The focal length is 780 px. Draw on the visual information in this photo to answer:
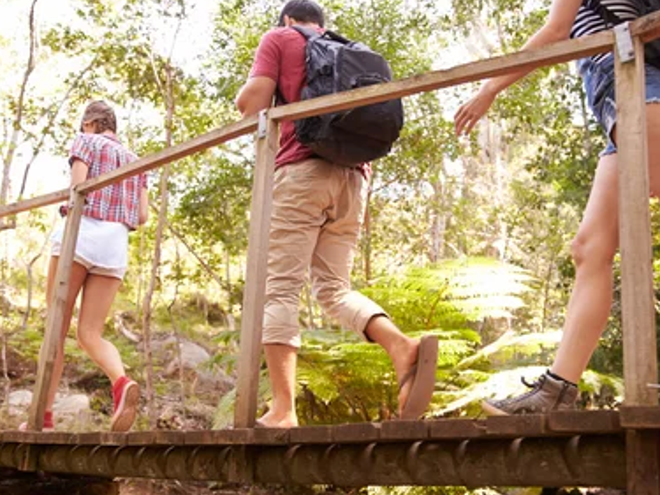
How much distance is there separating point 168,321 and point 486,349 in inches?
440

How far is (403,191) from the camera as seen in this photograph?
39.7 ft

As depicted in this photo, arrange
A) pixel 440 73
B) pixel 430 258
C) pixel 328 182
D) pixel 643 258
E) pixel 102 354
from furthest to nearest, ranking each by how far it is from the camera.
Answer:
pixel 430 258, pixel 102 354, pixel 328 182, pixel 440 73, pixel 643 258

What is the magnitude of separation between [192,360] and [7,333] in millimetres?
3430

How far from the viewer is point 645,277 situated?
215cm

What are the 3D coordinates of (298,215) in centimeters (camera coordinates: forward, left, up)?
(330, 13, 13)

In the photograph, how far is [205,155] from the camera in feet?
37.8

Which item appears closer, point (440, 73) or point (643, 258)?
point (643, 258)

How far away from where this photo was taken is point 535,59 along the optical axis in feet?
8.09

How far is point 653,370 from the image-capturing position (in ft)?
6.93

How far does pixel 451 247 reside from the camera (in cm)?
1729

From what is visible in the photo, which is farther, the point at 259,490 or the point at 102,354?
the point at 259,490

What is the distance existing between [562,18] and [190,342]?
47.8 ft

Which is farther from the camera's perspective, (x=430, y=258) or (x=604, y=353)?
(x=430, y=258)

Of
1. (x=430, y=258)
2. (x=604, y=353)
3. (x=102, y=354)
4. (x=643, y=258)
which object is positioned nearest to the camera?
(x=643, y=258)

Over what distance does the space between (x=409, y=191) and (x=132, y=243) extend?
5334 millimetres

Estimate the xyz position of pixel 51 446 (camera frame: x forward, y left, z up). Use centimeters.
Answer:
(438, 156, -111)

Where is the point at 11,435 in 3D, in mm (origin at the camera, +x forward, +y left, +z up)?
(4361, 1773, -1050)

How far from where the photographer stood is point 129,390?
4005 millimetres

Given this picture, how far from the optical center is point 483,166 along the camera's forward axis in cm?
2287

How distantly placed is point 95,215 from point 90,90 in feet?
25.3

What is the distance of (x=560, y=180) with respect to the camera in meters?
10.9

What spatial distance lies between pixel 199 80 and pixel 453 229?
687 cm
